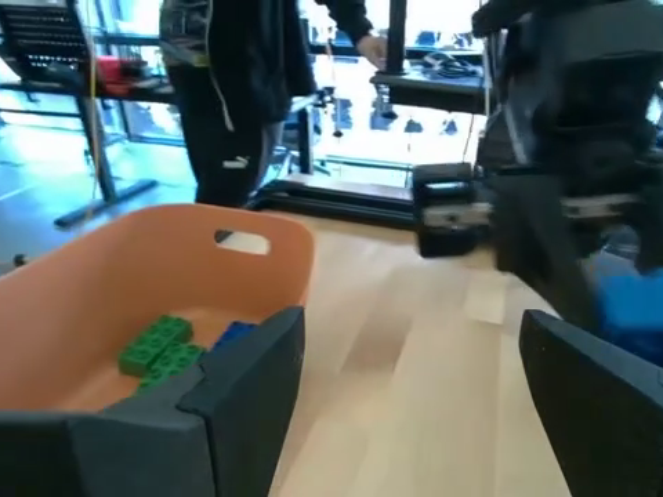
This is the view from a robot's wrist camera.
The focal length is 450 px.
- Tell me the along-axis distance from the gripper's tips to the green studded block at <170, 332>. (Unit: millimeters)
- The forward offset of the green studded block at <170, 332> from the gripper's fingertips along the tool axis is 252 mm.
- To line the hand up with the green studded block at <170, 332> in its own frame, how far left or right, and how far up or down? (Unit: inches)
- The alignment correction needed for the green studded block at <170, 332> in the gripper's own frame is 7.6 in to the left and 5.8 in down.
